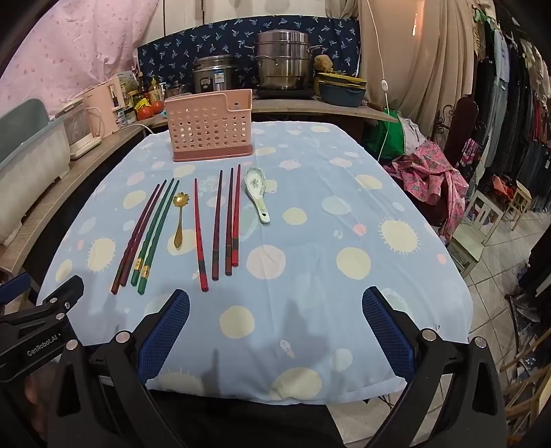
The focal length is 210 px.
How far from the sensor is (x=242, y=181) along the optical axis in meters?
0.365

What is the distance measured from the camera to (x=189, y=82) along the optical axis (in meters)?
1.068

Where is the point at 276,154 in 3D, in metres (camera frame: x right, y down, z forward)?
(-0.001, -0.168, 0.444)

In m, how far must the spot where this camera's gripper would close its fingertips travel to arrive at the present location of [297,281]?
0.102

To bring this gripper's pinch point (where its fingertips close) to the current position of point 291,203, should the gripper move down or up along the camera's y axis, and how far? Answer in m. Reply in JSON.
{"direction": "up", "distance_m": 0.079}

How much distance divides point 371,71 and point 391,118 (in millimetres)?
485

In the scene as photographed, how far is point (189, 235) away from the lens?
27.4cm

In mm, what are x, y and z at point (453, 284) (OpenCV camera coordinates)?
(244, 73, 215)

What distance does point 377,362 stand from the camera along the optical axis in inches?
6.35

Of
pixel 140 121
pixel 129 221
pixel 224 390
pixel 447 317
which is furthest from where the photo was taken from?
pixel 140 121

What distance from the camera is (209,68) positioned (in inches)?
31.74

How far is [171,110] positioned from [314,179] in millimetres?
330

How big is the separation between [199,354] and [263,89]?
1099mm

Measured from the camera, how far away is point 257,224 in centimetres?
29.1

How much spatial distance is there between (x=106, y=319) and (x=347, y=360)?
269 mm

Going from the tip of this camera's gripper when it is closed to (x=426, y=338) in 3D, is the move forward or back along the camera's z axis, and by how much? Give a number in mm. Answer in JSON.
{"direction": "back", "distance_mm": 69}

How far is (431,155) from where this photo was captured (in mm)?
843

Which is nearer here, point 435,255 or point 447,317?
point 447,317

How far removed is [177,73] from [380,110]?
1.267 metres

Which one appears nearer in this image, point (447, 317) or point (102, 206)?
point (447, 317)

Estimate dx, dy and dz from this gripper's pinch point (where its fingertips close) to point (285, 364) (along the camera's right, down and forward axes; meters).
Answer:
(0.006, 0.083, 0.036)

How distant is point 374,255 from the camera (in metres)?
0.253

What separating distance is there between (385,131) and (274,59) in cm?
63.6

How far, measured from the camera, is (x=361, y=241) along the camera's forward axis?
27.0 centimetres

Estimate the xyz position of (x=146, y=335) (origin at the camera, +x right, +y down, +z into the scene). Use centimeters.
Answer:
(-5.3, 4.2, 6.7)

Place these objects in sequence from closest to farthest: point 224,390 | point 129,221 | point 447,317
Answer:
1. point 224,390
2. point 447,317
3. point 129,221

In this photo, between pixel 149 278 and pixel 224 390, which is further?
pixel 149 278
